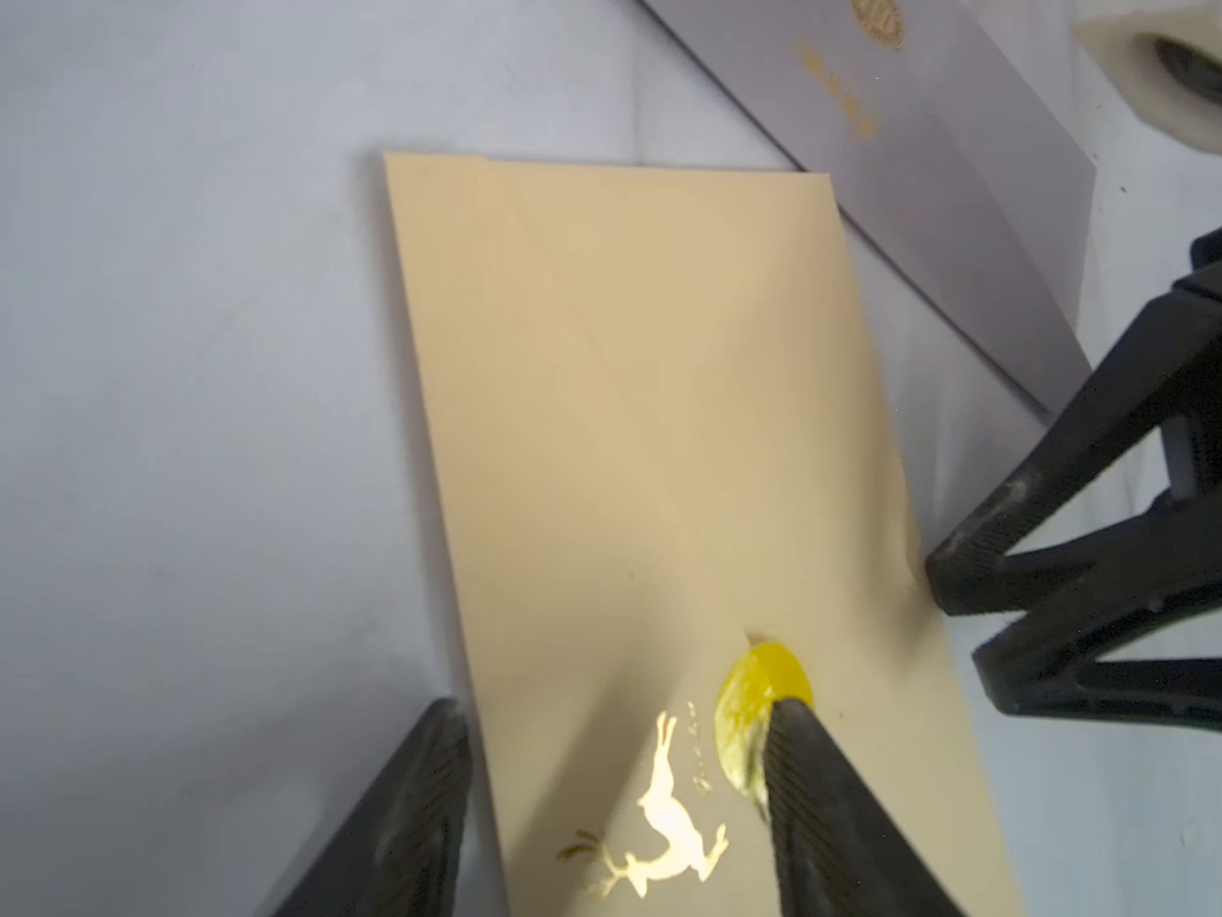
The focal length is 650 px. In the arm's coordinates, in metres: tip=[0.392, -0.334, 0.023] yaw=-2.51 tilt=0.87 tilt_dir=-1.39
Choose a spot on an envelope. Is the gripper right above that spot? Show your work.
Envelope: pixel (655, 408)
Where the gripper would land: (582, 721)
Error right in the image: about 0.014 m
Error up in the image: about 0.051 m
Image right, in the arm's axes = (cos(yaw), sin(yaw)) = (cos(-2.51), sin(-2.51)) = (-0.807, -0.590)
Image up, in the arm's axes = (-sin(yaw), cos(yaw)) = (0.590, -0.807)
Move = error right * image right + error up * image up = 0.014 * (-0.807, -0.590) + 0.051 * (0.590, -0.807) = (0.019, -0.049) m
Target = tip + move = (0.392, -0.334) + (0.019, -0.049) = (0.411, -0.383) m
Distance to move = sqrt(0.019^2 + (-0.049)^2) = 0.053 m
Lined up (within 0.02 m)? 0.053 >= 0.02, so no
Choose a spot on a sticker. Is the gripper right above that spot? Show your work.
Sticker: pixel (756, 679)
Where the gripper would land: (582, 721)
Error right in the image: about 0.037 m
Error up in the image: about 0.004 m
Image right, in the arm's axes = (cos(yaw), sin(yaw)) = (cos(-2.51), sin(-2.51)) = (-0.807, -0.590)
Image up, in the arm's axes = (-sin(yaw), cos(yaw)) = (0.590, -0.807)
Move = error right * image right + error up * image up = 0.037 * (-0.807, -0.590) + 0.004 * (0.590, -0.807) = (-0.027, -0.025) m
Target = tip + move = (0.392, -0.334) + (-0.027, -0.025) = (0.365, -0.359) m
Distance to move = sqrt((-0.027)^2 + (-0.025)^2) = 0.037 m
Lined up (within 0.02 m)? 0.037 >= 0.02, so no
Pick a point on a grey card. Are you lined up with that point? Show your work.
Grey card: pixel (857, 104)
Where the gripper would land: (582, 721)
Error right in the image: about 0.081 m
Error up in the image: about 0.140 m
Image right, in the arm's axes = (cos(yaw), sin(yaw)) = (cos(-2.51), sin(-2.51)) = (-0.807, -0.590)
Image up, in the arm's axes = (-sin(yaw), cos(yaw)) = (0.590, -0.807)
Move = error right * image right + error up * image up = 0.081 * (-0.807, -0.590) + 0.140 * (0.590, -0.807) = (0.017, -0.161) m
Target = tip + move = (0.392, -0.334) + (0.017, -0.161) = (0.409, -0.495) m
Distance to move = sqrt(0.017^2 + (-0.161)^2) = 0.162 m
Lined up (within 0.02 m)? 0.162 >= 0.02, so no
